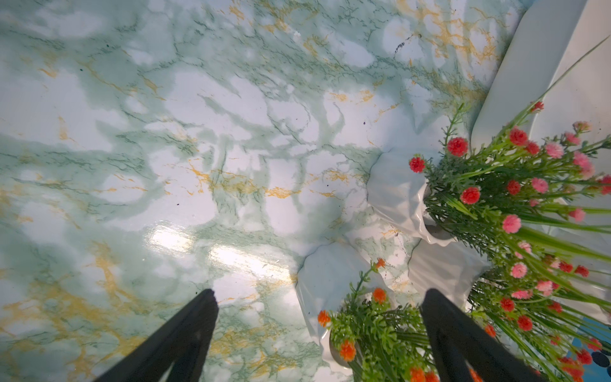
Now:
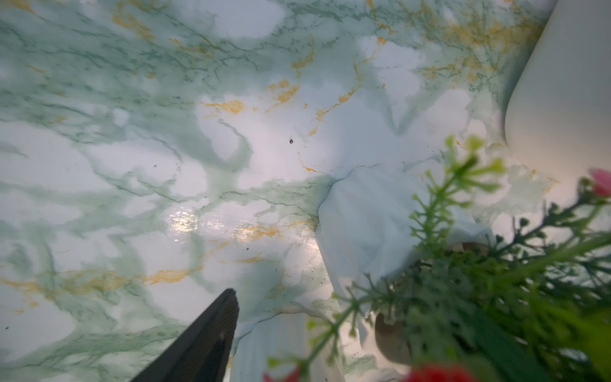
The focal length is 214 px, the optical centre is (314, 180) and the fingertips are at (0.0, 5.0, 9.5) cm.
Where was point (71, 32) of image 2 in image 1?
[284, 45]
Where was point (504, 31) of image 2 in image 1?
[469, 91]
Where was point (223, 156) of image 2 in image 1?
[330, 123]
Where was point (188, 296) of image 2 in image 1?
[285, 211]
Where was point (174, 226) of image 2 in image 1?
[294, 158]
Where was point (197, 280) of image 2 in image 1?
[294, 200]
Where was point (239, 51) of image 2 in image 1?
[351, 71]
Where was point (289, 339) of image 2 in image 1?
[341, 265]
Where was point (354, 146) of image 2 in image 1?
[394, 134]
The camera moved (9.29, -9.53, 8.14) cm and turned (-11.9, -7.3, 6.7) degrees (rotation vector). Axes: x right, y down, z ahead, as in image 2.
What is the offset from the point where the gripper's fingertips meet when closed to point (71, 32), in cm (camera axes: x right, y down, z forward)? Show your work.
In image 1: (284, 45)
Lens distortion: small
With the camera's turn undone = (284, 45) rotated by (11.9, 7.3, -6.7) degrees = (288, -21)
Shift in x = 288 − 71 = 217 px
Pixels from centre = 288 − 314 = -26 px
Depth = (focal length × move right − pixels from centre × move ahead) / shift = (214 × 9.29 − (-26) × 8.14) / 217 = (1988.06 − (-211.64)) / 217 = 2199.7 / 217 = 10.1 cm
Right of the camera ≈ -11.6 cm
Down from the camera ≈ -6.5 cm
From the fingertips = (right, down, depth) − fingertips = (-11.6, -6.5, 10.1) − (0.0, 5.0, 9.5) = (-11.6, -11.5, 0.6) cm
Is that point where the fingertips would close? no
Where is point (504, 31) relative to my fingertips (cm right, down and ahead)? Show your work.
In image 1: (469, 91)
Lens distortion: small, but non-square pixels can throw off triangulation
Depth by eye ≈ 15.4 cm
Right of the camera ≈ 13.7 cm
Down from the camera ≈ -10.1 cm
From the fingertips = (right, down, depth) − fingertips = (13.7, -10.1, 15.4) − (0.0, 5.0, 9.5) = (13.7, -15.1, 5.9) cm
Is that point where the fingertips would close? no
